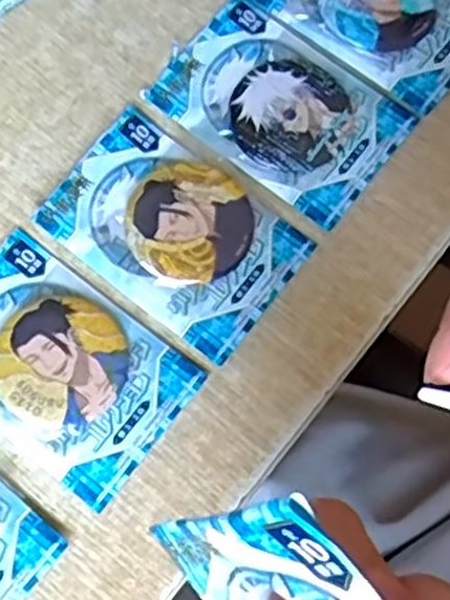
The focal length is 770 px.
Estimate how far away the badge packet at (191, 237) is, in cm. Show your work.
Edges: (80, 159), (268, 307)
True span ≈ 10.2 cm
Apparent span = √((268 − 80)² + (307 − 159)²) = 239 px
Distance from the camera = focal length × true span ÷ apparent span = 770 × 10.2 ÷ 239 = 32.9 cm
